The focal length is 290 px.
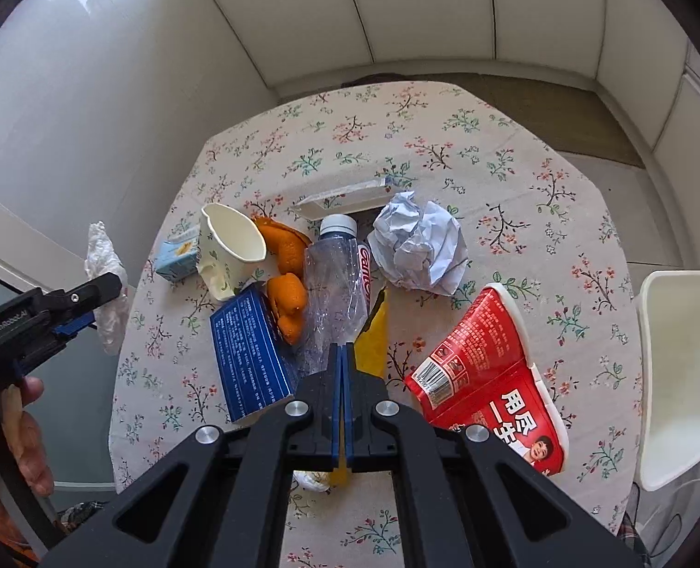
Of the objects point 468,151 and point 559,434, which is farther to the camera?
point 468,151

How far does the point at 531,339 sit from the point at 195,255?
334 millimetres

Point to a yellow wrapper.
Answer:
[375, 333]

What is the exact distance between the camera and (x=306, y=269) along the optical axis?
0.227 metres

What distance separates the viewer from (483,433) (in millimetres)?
62

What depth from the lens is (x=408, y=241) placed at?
17.0cm

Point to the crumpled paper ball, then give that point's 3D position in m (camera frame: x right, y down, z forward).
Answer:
[418,248], at (0.042, -0.022, 0.171)

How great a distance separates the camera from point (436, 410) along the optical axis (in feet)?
0.474

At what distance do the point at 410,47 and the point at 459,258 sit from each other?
0.844 m

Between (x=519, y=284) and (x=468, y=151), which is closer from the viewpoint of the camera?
(x=519, y=284)

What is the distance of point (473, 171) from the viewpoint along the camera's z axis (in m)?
0.260

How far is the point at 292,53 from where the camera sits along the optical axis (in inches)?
27.40

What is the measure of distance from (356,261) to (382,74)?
906mm

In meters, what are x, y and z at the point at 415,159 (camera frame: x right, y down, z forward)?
(0.070, -0.132, 0.277)

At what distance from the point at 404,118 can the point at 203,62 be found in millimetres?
654

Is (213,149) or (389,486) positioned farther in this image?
(213,149)

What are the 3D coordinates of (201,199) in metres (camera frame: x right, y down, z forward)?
(-0.217, -0.125, 0.366)

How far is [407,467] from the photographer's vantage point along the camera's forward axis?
0.175 ft

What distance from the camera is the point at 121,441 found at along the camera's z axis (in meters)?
0.249

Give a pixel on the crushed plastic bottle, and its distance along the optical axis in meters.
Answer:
(332,282), 0.212 meters
